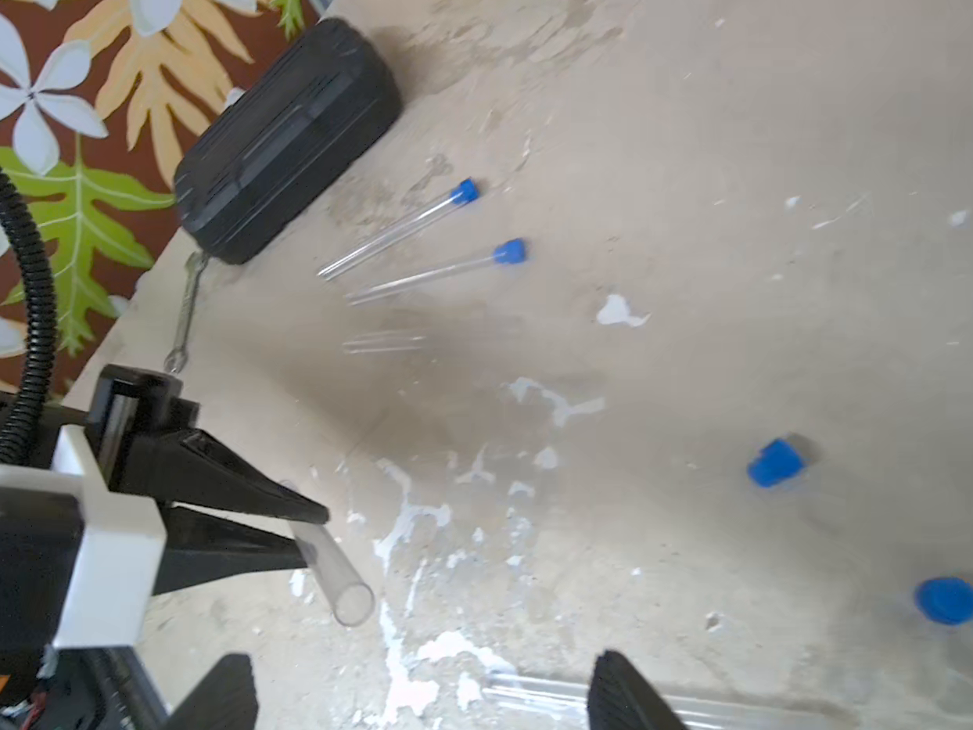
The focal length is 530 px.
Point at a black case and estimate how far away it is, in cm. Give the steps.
Pixel: (289, 136)
Opposite edges: (190, 235), (377, 50)
Span in the image = sqrt((377 - 190)^2 + (235 - 50)^2) = 263 px
Physical span ≈ 24.0 cm
Depth = focal length * physical span / span in the image = 530 * 24.0 / 263 = 48.4 cm
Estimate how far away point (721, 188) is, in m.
0.33
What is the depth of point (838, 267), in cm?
27.9
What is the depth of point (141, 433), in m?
0.22
